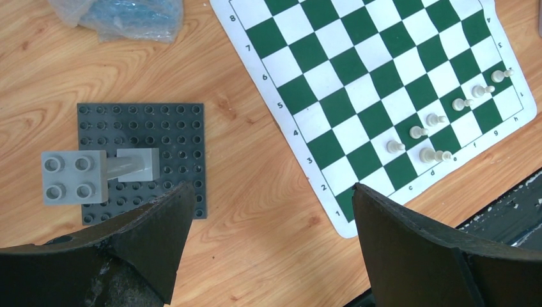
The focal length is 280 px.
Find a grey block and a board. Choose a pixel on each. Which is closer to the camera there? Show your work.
Grey block: pixel (74, 171), depth: about 16.0 cm
Board: pixel (360, 65), depth: about 33.8 cm
Depths: 16.0 < 33.8
Closer to the camera: grey block
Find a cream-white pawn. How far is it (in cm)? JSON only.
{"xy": [499, 75], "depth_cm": 36.5}
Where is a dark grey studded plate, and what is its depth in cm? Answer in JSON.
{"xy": [162, 126], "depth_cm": 29.5}
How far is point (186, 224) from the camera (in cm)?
13.7
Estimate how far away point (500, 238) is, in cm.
38.2
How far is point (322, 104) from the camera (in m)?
0.33
